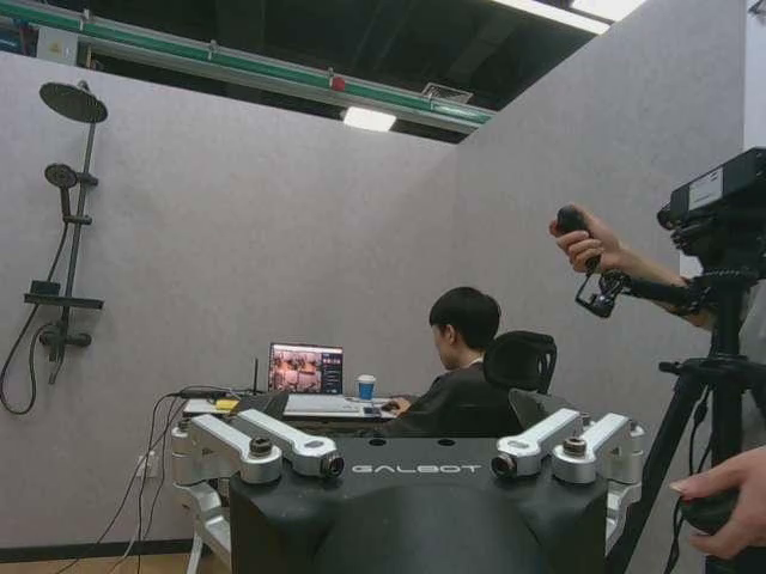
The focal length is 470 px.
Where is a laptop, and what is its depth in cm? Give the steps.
Position in the image: (302, 370)
Edge pixels: (269, 368), (341, 370)
Apparent size = sqrt((341 - 269)^2 + (370 - 368)^2) = 72 px
Physical size: about 34.0 cm
Depth = focal length * physical size / apparent size = 470 * 34.0 / 72 = 221.9 cm
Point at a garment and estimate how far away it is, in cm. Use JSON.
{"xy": [461, 405], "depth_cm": 126.9}
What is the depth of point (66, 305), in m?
1.996
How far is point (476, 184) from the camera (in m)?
2.430
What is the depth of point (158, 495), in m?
2.132
